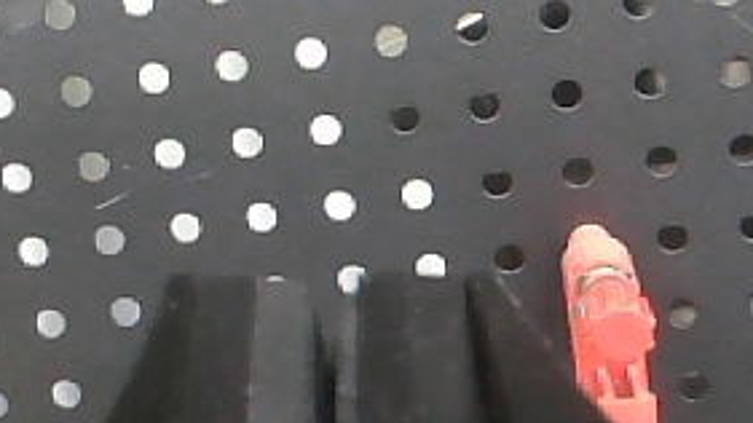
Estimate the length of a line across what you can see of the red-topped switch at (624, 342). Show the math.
Real span: about 1.5 cm
Edge pixels: (575, 350), (654, 338)
Span in the image = sqrt((654 - 575)^2 + (350 - 338)^2) = 80 px
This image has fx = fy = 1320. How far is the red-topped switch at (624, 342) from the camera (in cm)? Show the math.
Distance from the camera = focal length * real span / span in the image = 1320 * 1.5 / 80 = 24.8 cm
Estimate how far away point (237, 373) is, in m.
0.10
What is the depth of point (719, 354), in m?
0.27
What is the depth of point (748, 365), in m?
0.27
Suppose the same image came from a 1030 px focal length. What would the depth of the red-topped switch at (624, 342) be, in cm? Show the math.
Distance from the camera = focal length * real span / span in the image = 1030 * 1.5 / 80 = 19.3 cm
